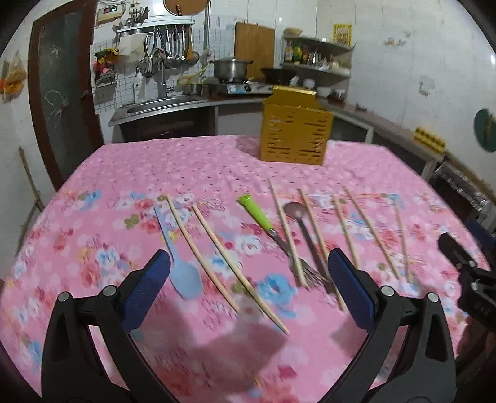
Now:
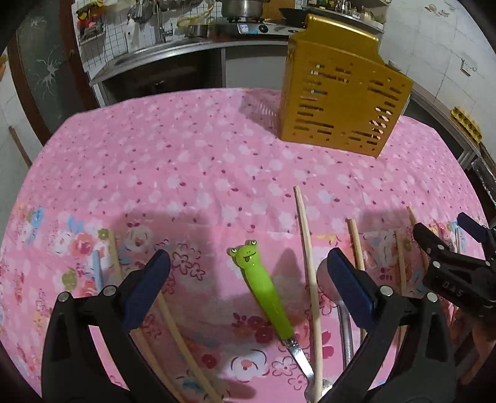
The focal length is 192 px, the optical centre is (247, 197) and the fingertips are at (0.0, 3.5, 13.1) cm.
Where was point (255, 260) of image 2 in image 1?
[249, 199]
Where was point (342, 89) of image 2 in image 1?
[290, 127]
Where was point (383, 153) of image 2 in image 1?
[326, 162]
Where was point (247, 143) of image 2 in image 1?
[241, 161]
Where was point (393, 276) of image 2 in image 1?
[333, 213]
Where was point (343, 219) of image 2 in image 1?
[295, 189]
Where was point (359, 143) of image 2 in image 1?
[307, 157]
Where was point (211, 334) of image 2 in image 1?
[230, 232]
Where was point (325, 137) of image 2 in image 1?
[285, 156]
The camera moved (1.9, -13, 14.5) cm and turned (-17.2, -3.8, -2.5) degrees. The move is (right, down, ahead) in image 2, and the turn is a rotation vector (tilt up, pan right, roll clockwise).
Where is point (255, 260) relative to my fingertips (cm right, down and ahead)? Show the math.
In image 1: (249, 199)
Lens distortion: small
Corrected for the turn = (249, 199) rotated by (17.2, 3.8, 2.5) degrees = (263, 140)
Shift in y = 140 − 260 = -120 px
Pixels from centre = 140 − 197 = -57 px
Depth = (focal length × move down − pixels from centre × move ahead) / shift = (192 × (-13) − (-57) × 14.5) / (-120) = (-2496 − (-826.5)) / (-120) = -1669.5 / (-120) = 13.9 cm
Right of the camera = (x − centre x) × depth / focal length = (255 − 247) × 13.9 / 192 = 0.6 cm
Down from the camera = (y − centre y) × depth / focal length = (260 − 197) × 13.9 / 192 = 4.6 cm
Offset = (right, down, depth) − fingertips = (0.6, 4.6, 13.9) − (0.0, 3.5, 13.1) = (0.6, 1.1, 0.8) cm
Between the fingers? maybe
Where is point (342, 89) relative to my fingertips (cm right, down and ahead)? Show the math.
In image 1: (290, 127)
Lens distortion: too large to triangulate
Depth ≈ 16.4 cm
Right of the camera ≈ 10.1 cm
Down from the camera ≈ -11.6 cm
Offset = (right, down, depth) − fingertips = (10.1, -11.6, 16.4) − (0.0, 3.5, 13.1) = (10.1, -15.1, 3.3) cm
Between the fingers? no
